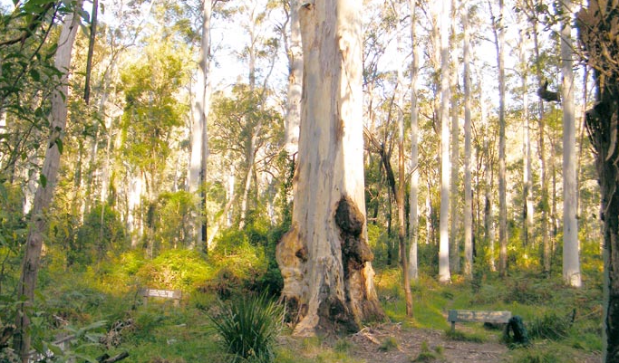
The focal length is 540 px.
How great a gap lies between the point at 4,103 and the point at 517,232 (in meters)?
30.4

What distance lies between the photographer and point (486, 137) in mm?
35148

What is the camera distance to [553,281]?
1729 centimetres

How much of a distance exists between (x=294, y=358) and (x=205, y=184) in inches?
491

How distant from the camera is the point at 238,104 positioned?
34788 mm

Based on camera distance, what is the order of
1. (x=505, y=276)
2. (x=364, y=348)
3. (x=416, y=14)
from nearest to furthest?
1. (x=364, y=348)
2. (x=505, y=276)
3. (x=416, y=14)

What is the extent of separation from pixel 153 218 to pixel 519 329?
12072mm

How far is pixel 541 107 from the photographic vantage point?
2748 cm

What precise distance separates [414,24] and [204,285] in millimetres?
15543

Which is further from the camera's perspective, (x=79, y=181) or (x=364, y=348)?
(x=79, y=181)

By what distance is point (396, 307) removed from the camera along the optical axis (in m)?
12.2

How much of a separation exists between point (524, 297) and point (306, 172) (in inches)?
309

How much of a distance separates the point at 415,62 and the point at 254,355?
19.0 m

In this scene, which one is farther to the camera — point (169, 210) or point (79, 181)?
point (79, 181)

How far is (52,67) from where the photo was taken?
3.16 metres

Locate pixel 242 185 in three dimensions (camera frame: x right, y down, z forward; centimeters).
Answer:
(-374, 20, 3016)

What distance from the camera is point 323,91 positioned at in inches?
405

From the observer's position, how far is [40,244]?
366cm

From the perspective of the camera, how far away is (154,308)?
9.80 metres

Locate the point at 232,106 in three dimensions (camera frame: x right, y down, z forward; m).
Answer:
(-4.96, -4.85, 34.91)

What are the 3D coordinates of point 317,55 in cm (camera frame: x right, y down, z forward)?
(16, -246, 1058)

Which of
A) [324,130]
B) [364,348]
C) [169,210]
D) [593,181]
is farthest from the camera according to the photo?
[593,181]
